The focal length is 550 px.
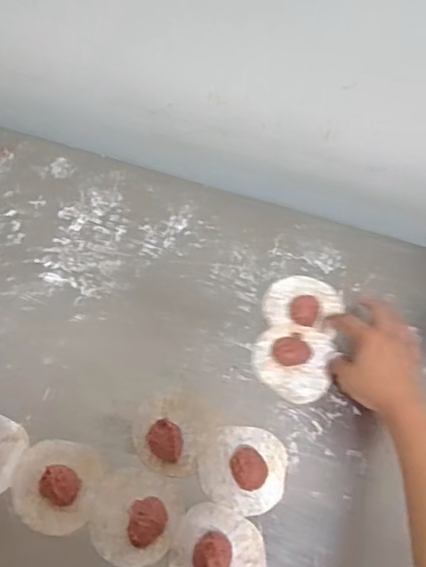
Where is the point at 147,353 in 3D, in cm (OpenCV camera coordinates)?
(-6.8, 7.3, 56.8)

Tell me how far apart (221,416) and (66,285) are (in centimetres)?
22.0

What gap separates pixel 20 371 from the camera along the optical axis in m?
0.545

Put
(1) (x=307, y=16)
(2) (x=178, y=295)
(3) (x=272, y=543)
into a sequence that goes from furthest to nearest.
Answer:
(1) (x=307, y=16), (2) (x=178, y=295), (3) (x=272, y=543)

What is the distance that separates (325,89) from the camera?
0.804 m

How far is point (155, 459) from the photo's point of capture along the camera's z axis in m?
0.510

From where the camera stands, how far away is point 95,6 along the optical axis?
0.744m

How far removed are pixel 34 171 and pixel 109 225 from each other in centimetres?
12.3

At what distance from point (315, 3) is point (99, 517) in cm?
68.4

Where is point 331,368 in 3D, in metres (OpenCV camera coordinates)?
(0.121, 0.088, 0.572)

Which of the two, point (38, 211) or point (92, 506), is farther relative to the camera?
point (38, 211)

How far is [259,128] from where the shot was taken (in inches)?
32.75

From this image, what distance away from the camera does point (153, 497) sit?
1.590 feet

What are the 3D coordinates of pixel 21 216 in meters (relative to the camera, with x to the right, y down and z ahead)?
(-0.221, -0.077, 0.638)

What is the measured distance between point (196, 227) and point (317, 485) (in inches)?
12.35

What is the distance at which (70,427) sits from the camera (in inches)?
20.46

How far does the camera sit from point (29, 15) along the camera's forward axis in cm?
73.4

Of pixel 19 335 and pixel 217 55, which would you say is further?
pixel 217 55

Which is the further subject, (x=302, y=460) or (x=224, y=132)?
(x=224, y=132)

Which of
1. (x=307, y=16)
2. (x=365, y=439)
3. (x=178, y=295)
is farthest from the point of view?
(x=307, y=16)

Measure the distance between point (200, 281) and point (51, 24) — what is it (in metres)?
0.414

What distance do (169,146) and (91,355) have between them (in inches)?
15.60

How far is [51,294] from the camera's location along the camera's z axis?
23.26 inches
